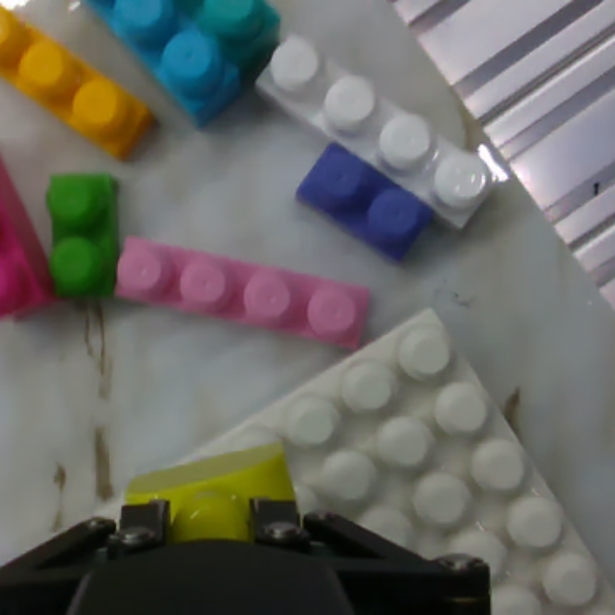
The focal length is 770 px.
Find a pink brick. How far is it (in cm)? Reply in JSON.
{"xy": [200, 282], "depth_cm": 36.9}
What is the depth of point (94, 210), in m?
0.375
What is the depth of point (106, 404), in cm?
41.1
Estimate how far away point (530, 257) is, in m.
0.398
